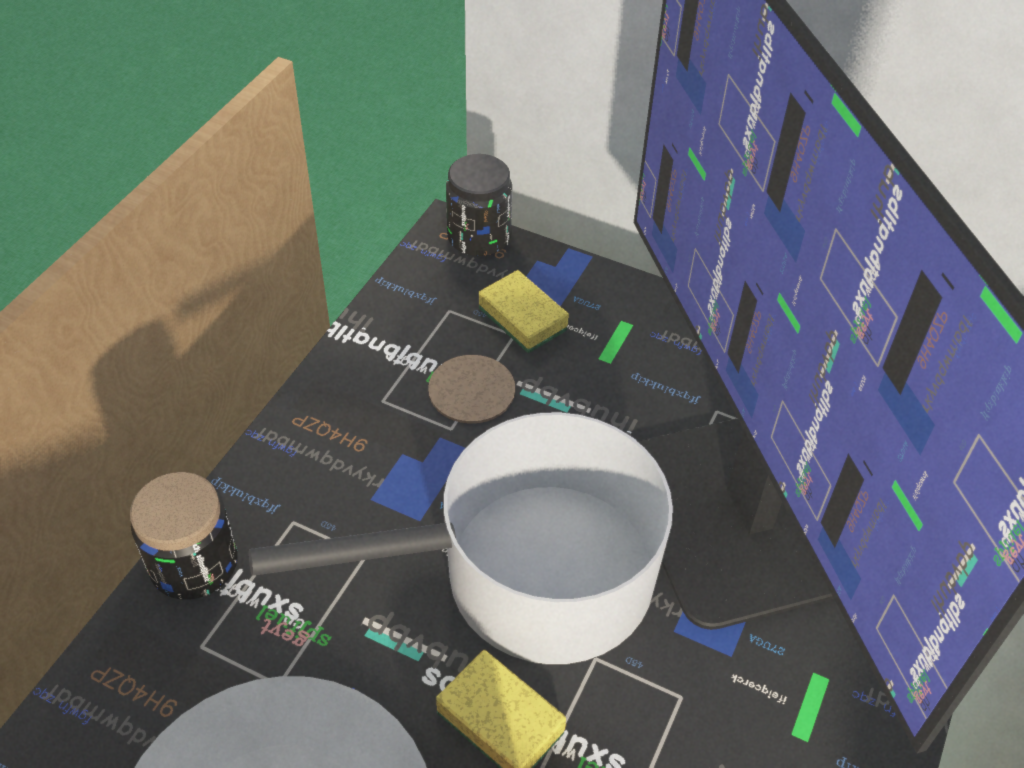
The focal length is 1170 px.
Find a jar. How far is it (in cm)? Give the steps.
Location: (479, 204)
Opposite edges: (479, 154), (479, 255)
Size in the image = 255 − 154 = 101 px
True size ≈ 11.6 cm
Distance = focal length × true size ÷ size in the image = 1170 × 11.6 ÷ 101 = 134.4 cm
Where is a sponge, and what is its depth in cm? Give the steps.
Location: (523, 311)
Opposite edges: (494, 284), (553, 338)
Size in the image = √((553 − 494)² + (338 − 284)²) = 80 px
True size ≈ 9.4 cm
Distance = focal length × true size ÷ size in the image = 1170 × 9.4 ÷ 80 = 137.5 cm
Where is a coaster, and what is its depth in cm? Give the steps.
Location: (471, 389)
Opposite edges: (429, 389), (514, 389)
Size in the image = 514 − 429 = 85 px
True size ≈ 9.1 cm
Distance = focal length × true size ÷ size in the image = 1170 × 9.1 ÷ 85 = 125.3 cm
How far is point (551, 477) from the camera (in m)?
1.154
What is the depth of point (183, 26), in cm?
321.8
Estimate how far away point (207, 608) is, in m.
1.074
